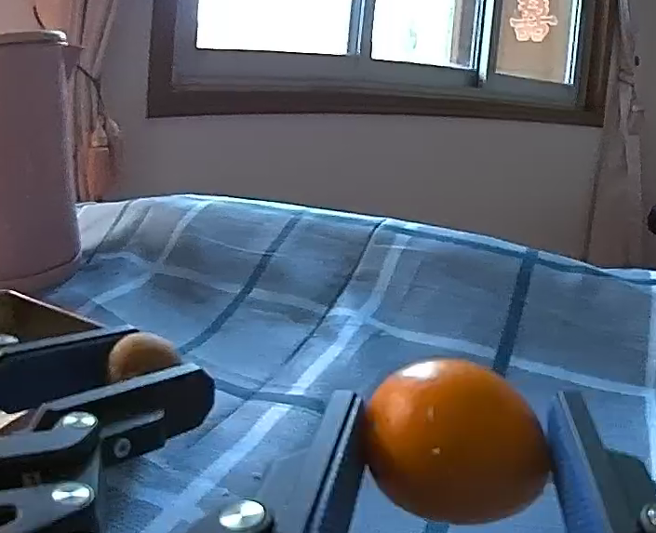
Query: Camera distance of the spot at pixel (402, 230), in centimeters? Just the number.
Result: 47.2
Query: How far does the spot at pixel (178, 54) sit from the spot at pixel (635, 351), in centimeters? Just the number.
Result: 119.2
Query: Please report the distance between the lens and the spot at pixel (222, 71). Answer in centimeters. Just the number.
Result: 133.6
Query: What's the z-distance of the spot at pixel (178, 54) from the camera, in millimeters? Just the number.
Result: 1238
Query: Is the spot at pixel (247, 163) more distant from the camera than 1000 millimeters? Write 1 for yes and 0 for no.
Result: 1
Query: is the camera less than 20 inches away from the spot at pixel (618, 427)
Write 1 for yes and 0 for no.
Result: 1
